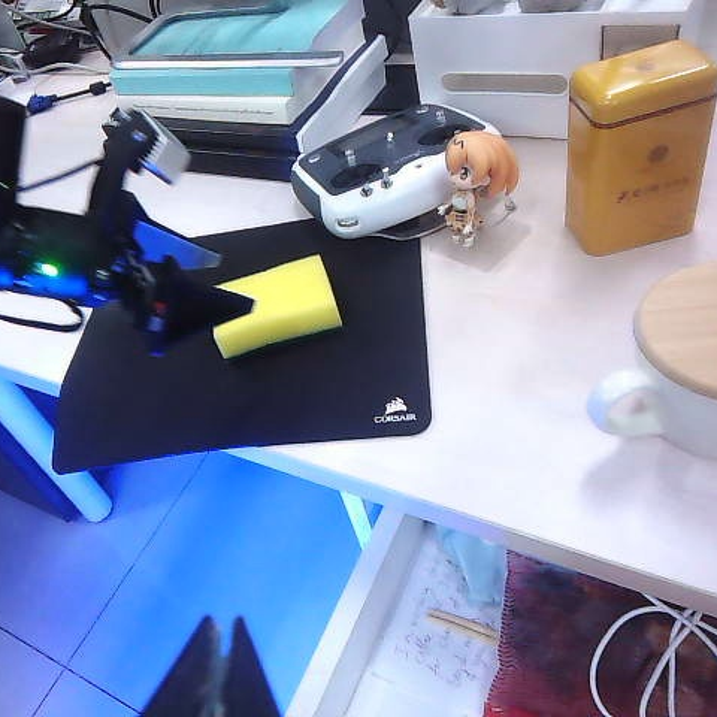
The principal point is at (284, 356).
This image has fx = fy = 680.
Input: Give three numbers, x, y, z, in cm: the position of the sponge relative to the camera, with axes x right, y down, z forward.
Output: [0.6, -5.2, 55.1]
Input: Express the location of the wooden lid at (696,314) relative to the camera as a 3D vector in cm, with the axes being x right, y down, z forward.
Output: [22.9, -2.3, 37.9]
